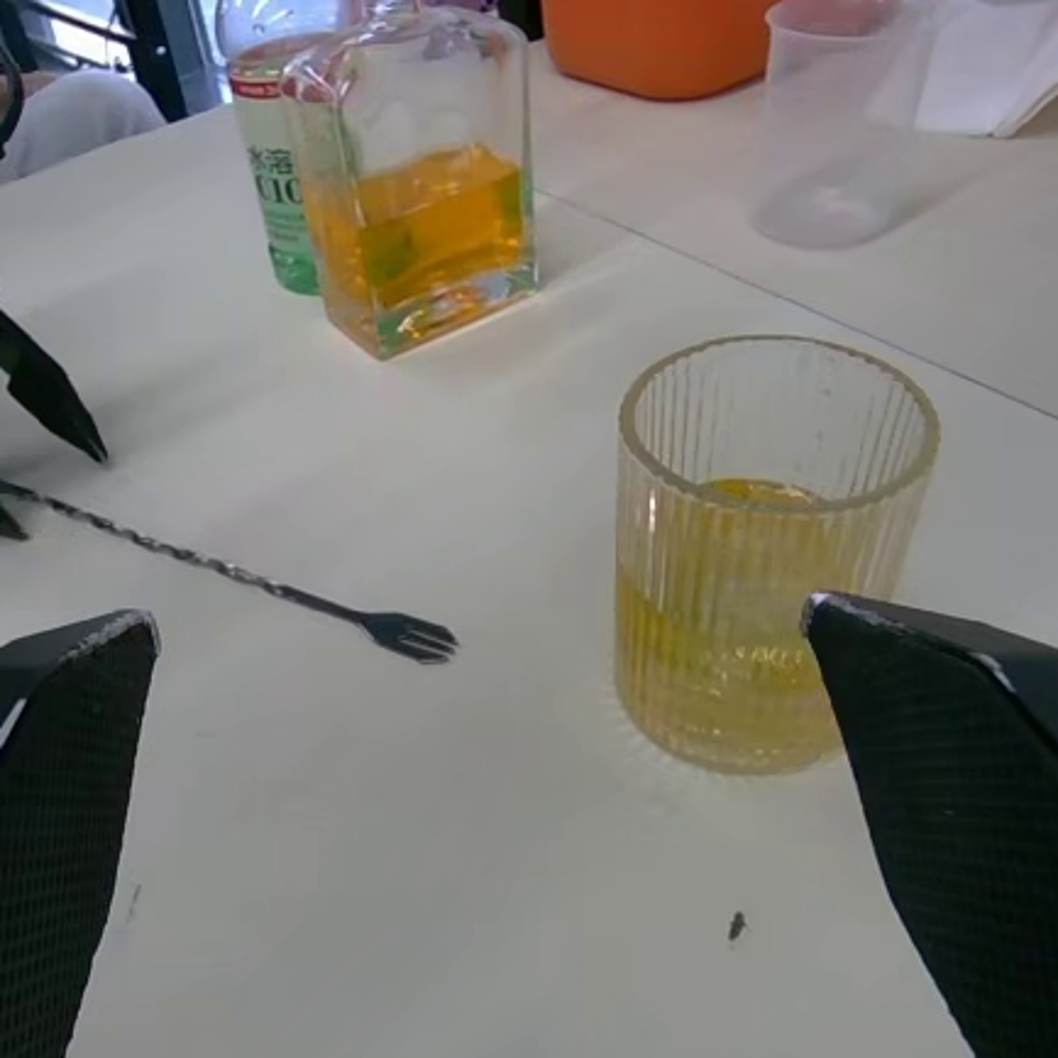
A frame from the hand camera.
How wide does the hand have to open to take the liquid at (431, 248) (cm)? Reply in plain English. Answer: 9.5 centimeters
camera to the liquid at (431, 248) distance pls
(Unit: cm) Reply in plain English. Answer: The depth is 41.2 centimeters.
